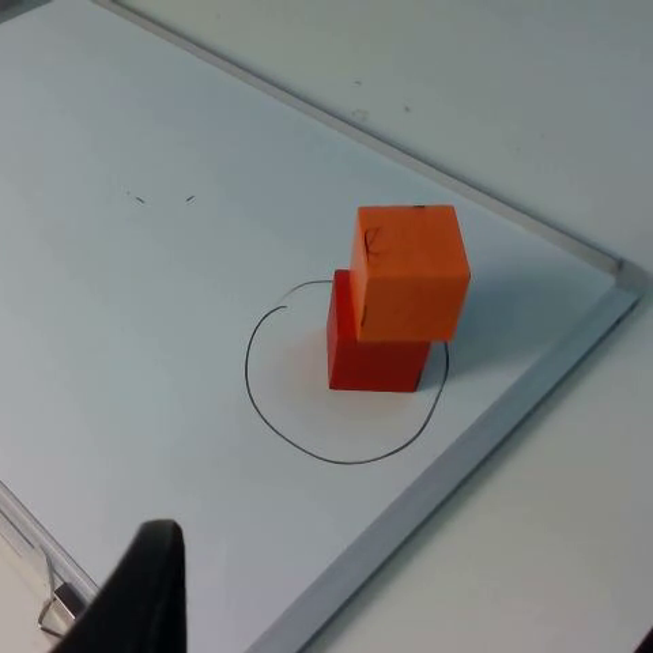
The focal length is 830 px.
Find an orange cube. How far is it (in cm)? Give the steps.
Position in the image: (410, 265)
Opposite edges: (410, 207), (410, 340)
Size in the image = 340 − 207 = 133 px
True size ≈ 6.9 cm
Distance from the camera = focal length × true size / size in the image = 830 × 6.9 / 133 = 43.1 cm
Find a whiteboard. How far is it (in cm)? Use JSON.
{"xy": [59, 216], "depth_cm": 59.1}
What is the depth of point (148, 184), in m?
0.613
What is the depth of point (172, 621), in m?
0.086
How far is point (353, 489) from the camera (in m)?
0.441
